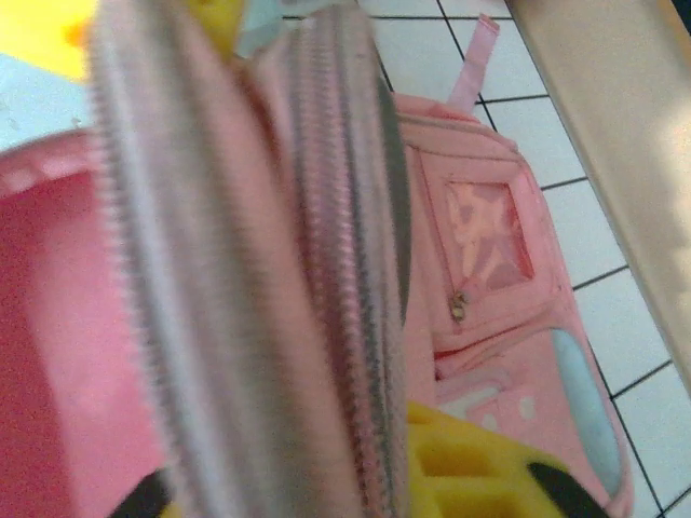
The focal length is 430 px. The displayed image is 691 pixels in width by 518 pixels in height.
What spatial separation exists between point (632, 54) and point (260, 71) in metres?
0.49

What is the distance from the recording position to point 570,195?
1.404 ft

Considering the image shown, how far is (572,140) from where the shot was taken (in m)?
0.46

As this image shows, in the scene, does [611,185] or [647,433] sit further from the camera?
[611,185]

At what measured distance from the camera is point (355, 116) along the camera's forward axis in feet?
0.22

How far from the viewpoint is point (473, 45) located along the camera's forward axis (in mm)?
437

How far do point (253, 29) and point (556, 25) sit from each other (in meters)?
0.34

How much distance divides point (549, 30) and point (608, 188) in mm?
190

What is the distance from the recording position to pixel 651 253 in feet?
1.44

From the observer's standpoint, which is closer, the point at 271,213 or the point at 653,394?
the point at 271,213

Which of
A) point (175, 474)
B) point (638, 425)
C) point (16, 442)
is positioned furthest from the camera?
point (638, 425)

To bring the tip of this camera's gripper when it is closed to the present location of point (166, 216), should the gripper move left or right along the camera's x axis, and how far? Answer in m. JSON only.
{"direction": "left", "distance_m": 0.023}

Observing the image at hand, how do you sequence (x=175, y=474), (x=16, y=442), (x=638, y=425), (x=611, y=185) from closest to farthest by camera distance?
(x=175, y=474) → (x=16, y=442) → (x=638, y=425) → (x=611, y=185)

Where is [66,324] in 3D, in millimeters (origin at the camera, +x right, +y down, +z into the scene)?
(-119, 26, 180)

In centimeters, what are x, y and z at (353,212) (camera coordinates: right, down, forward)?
(0.1, -0.7, 6.1)

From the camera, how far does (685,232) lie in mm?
410

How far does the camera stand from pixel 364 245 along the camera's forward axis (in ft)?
0.20

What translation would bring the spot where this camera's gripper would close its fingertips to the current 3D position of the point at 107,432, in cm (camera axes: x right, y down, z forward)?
(-10.4, 3.8, 8.8)

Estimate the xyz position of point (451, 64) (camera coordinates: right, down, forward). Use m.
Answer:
(0.105, -0.196, 0.418)

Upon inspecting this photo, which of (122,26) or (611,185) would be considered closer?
(122,26)

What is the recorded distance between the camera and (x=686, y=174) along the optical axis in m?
0.40

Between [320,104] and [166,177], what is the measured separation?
0.086ft

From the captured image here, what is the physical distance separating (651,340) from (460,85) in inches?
12.25

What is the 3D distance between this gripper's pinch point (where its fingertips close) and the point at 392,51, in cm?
38.1

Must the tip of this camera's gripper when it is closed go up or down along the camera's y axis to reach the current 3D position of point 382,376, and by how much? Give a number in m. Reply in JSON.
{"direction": "up", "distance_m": 0.019}

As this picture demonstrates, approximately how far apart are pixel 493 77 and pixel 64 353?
439 millimetres

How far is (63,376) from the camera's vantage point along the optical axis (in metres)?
0.18
